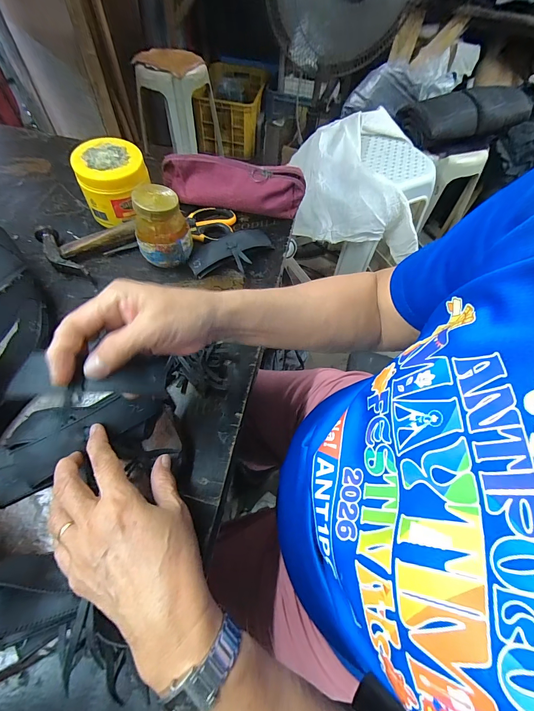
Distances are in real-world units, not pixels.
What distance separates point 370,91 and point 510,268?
4.646 feet

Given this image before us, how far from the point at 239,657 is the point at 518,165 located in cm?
169.1

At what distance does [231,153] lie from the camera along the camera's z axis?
6.470 feet

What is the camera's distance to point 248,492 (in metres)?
0.98

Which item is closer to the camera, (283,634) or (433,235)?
(283,634)

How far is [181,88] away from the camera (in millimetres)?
1335

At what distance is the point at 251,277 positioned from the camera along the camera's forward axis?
0.46 metres

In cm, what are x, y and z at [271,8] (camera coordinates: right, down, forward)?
(1.4, -118.1, 107.0)

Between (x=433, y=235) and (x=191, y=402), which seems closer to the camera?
(x=191, y=402)

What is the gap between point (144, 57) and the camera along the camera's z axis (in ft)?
4.34

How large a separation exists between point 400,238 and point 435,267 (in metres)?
0.81

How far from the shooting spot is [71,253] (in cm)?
43.5

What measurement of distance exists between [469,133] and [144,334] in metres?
1.25

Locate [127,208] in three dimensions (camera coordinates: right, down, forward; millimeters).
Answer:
(-200, -211, 452)

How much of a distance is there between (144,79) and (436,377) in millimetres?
1710

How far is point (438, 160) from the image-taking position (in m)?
1.01

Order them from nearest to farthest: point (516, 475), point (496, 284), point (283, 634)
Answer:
point (516, 475) → point (496, 284) → point (283, 634)

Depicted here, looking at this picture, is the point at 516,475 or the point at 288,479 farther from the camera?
the point at 288,479

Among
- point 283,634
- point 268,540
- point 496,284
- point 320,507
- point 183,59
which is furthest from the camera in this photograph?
point 183,59

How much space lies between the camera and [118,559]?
0.687 ft

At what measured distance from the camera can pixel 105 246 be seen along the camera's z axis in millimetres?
455

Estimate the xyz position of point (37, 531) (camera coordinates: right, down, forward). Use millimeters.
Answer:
(-195, 150, 268)

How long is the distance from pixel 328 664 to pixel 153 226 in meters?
0.54
